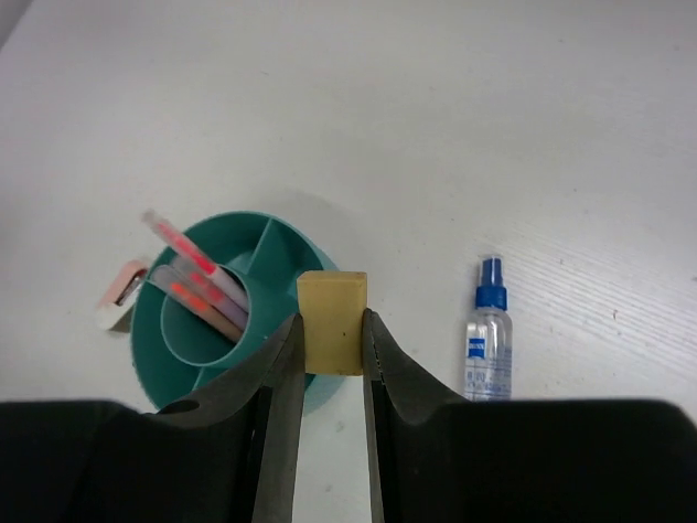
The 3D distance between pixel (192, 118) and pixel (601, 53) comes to 39.0 centimetres.
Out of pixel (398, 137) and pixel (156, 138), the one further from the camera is pixel (156, 138).
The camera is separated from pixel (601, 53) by 36.2 centimetres.
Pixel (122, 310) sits 38.7 centimetres from the camera.
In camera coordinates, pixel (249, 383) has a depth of 8.6 centimetres.
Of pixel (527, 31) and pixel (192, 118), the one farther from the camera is pixel (192, 118).
